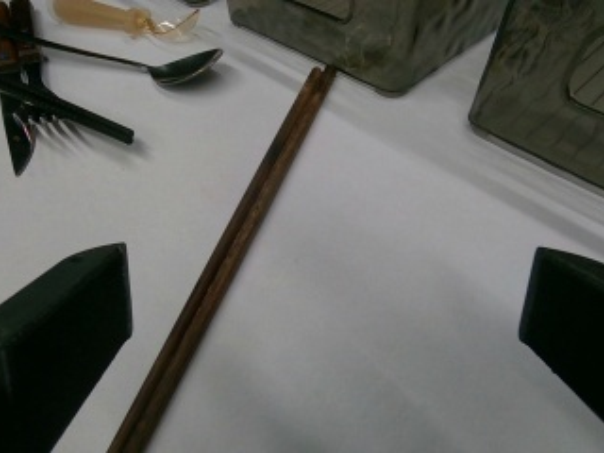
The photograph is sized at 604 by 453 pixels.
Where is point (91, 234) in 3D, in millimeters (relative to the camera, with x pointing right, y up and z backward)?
(-92, -4, -174)

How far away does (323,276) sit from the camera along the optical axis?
15.8cm

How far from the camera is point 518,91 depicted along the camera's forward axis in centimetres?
18.0

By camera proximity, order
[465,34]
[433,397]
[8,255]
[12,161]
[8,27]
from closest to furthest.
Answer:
[433,397] → [8,255] → [12,161] → [465,34] → [8,27]

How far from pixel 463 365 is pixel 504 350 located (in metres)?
0.015

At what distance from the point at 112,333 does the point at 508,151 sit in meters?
0.187

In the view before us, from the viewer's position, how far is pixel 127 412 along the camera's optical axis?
0.128 meters

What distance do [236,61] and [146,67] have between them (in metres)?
0.056

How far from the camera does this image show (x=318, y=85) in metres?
0.232

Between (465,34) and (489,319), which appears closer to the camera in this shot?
(489,319)

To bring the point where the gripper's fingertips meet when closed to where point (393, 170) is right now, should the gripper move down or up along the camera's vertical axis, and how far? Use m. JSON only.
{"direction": "up", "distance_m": 0.032}

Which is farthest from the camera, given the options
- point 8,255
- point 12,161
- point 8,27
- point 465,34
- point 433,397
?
point 8,27

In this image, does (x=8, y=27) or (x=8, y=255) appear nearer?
(x=8, y=255)

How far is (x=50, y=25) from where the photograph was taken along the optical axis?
306 millimetres

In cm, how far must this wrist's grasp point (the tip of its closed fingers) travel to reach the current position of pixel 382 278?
5.3

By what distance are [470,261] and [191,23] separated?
251 mm

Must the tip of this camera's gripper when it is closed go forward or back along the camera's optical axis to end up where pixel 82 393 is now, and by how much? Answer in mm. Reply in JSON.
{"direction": "back", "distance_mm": 42}

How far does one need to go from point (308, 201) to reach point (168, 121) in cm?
9.8

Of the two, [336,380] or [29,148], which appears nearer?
[336,380]

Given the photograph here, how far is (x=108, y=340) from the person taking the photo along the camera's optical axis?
7.9cm

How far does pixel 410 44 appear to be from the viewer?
0.206m

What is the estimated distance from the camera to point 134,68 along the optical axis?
25.9cm

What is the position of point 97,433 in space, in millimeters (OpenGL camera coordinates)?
(-64, -64, -124)

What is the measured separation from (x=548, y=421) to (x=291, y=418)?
76mm

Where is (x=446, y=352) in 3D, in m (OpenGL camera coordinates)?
(0.048, -0.042, -0.138)

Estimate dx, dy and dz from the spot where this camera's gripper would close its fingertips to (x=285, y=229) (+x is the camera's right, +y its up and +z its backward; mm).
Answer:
(-10, 5, -60)

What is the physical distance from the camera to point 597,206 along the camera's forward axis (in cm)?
17.5
